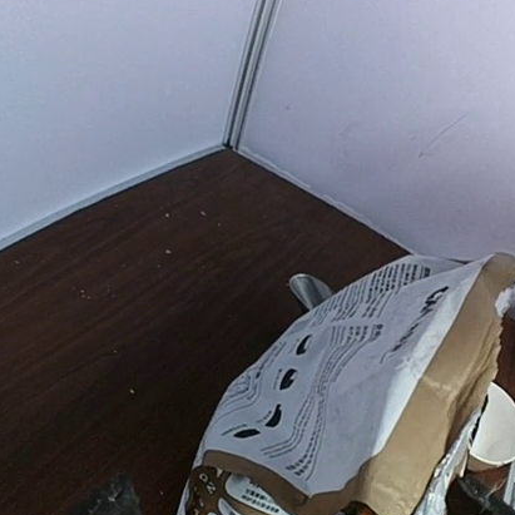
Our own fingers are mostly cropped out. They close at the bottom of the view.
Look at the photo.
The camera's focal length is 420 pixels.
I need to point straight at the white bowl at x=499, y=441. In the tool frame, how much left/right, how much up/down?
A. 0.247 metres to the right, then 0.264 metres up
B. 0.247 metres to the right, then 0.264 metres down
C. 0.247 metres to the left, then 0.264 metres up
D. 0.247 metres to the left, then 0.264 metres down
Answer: B
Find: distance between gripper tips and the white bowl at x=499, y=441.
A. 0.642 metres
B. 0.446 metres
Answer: B
